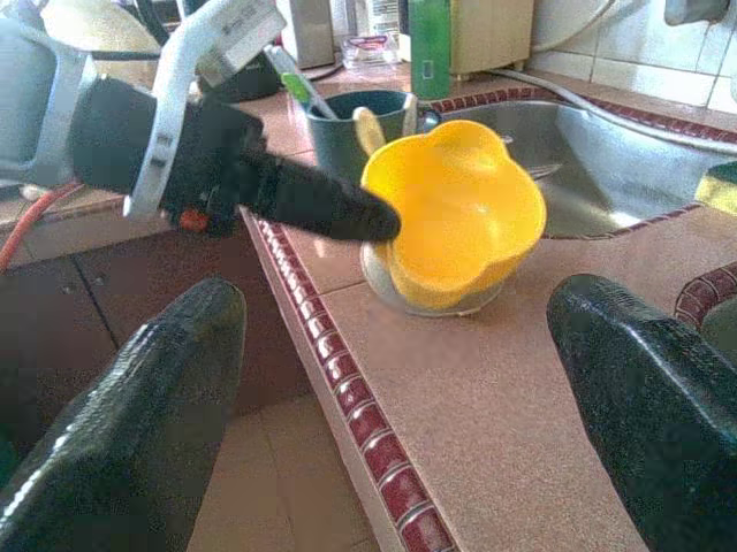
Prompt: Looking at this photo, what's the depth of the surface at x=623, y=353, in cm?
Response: 7.4cm

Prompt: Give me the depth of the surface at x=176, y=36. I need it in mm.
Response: 199mm

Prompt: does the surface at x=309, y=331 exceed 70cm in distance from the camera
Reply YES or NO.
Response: NO

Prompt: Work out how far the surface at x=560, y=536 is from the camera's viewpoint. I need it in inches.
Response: 6.5in

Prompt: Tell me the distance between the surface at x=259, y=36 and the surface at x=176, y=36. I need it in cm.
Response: 3.6cm

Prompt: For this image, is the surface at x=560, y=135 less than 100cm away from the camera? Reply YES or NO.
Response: YES

